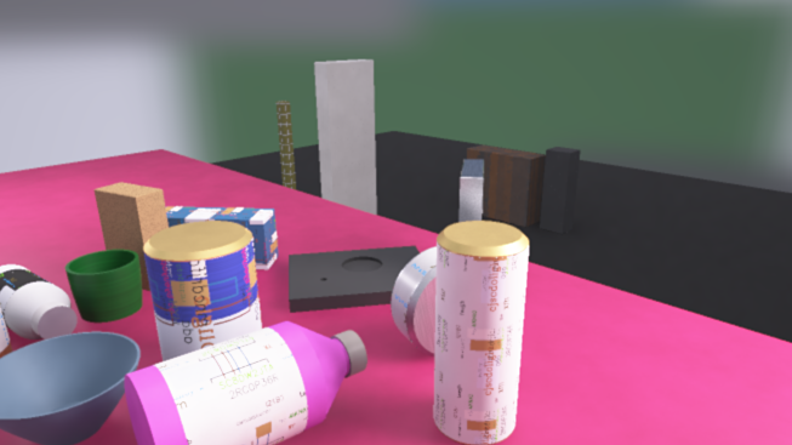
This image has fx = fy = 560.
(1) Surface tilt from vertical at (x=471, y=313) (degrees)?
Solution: 0 deg
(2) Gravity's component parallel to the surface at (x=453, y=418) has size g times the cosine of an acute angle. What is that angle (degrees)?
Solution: 0 deg
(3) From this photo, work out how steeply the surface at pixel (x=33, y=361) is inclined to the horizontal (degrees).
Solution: 61 deg
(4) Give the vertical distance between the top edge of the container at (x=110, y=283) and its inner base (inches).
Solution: 2 in
